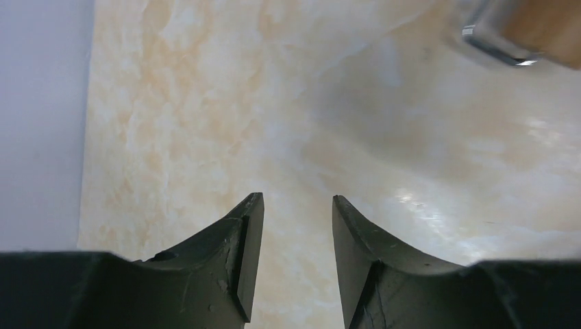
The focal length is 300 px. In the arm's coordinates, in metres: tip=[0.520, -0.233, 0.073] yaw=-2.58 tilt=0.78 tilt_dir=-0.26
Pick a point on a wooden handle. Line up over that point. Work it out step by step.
Wooden handle: at (543, 25)
Spot straight below the gripper: (338, 175)
Offset right in the image ≈ 0.083 m
Offset up in the image ≈ 0.080 m
Image right, in the arm's axes = (cos(yaw), sin(yaw)) = (cos(-2.58), sin(-2.58)) = (-0.846, -0.533)
Image up, in the arm's axes = (-sin(yaw), cos(yaw)) = (0.533, -0.846)
Move = offset right × image right + offset up × image up = 0.083 × (-0.846, -0.533) + 0.080 × (0.533, -0.846) = (-0.028, -0.112) m
Goal = tip + move = (0.520, -0.233) + (-0.028, -0.112) = (0.492, -0.345) m
Distance to move = √((-0.028)² + (-0.112)²) = 0.115 m
Already lined up (within 0.02 m)? 0.115 ≥ 0.02, so no
